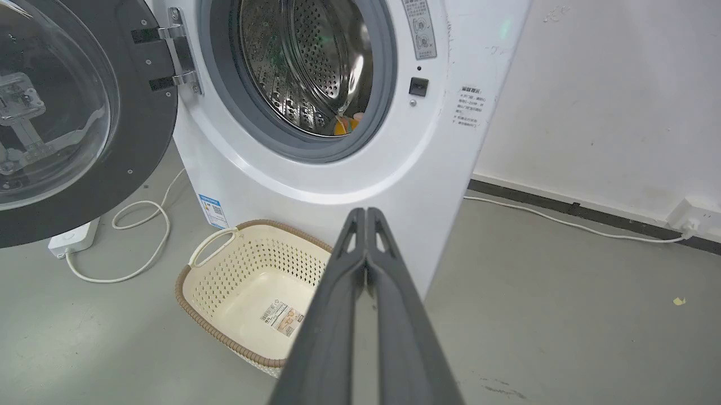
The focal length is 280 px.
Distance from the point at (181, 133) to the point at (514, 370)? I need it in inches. 33.0
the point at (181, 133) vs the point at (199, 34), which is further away point at (181, 133)
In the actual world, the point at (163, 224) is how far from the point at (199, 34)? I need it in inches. 23.5
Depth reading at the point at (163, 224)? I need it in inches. 31.7
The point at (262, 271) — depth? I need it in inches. 26.4
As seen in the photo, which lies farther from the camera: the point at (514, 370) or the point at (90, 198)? point at (514, 370)
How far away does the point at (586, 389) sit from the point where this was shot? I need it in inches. 20.0
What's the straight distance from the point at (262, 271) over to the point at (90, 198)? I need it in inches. 14.2
